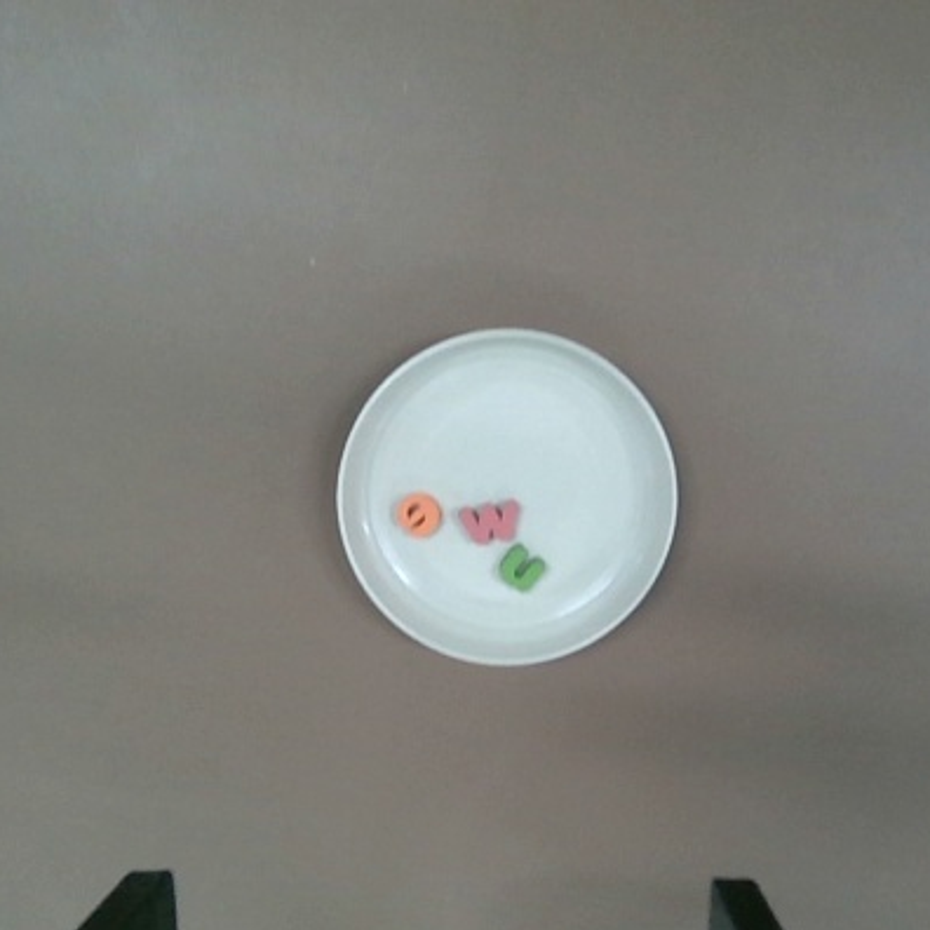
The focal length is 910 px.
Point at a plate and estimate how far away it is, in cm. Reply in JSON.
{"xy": [496, 416], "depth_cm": 53.5}
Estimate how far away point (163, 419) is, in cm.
54.1
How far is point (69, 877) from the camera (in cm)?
62.3
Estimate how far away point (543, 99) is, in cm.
49.6
